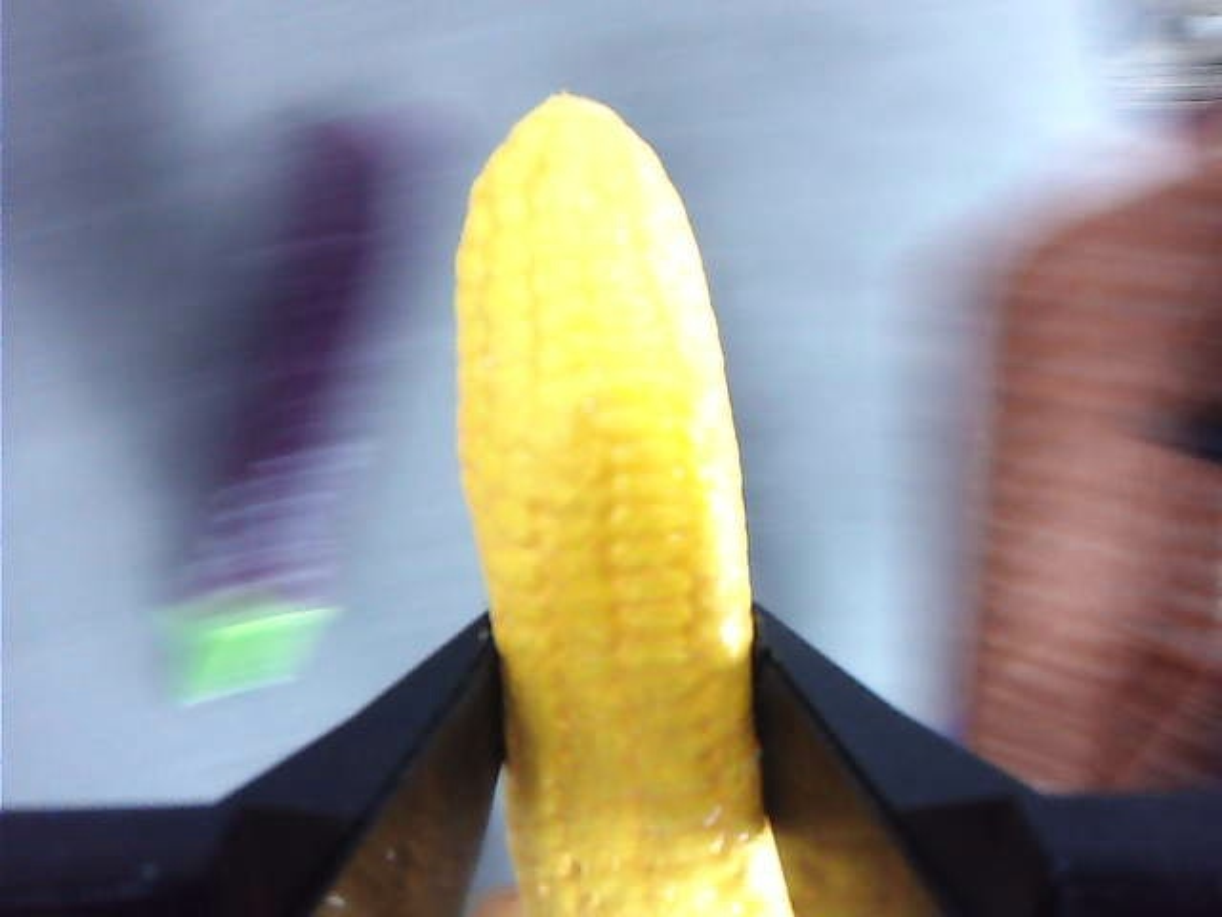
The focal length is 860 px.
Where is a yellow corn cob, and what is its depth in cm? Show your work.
Position in the image: (596, 428)
Opposite edges: (477, 527), (740, 497)
Apparent span = √((740 − 477)² + (527 − 497)²) = 265 px
True span ≈ 3.3 cm
Depth = focal length × true span / apparent span = 860 × 3.3 / 265 = 10.7 cm
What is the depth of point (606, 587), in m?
0.102
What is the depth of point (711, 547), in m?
0.105
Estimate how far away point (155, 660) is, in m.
0.252
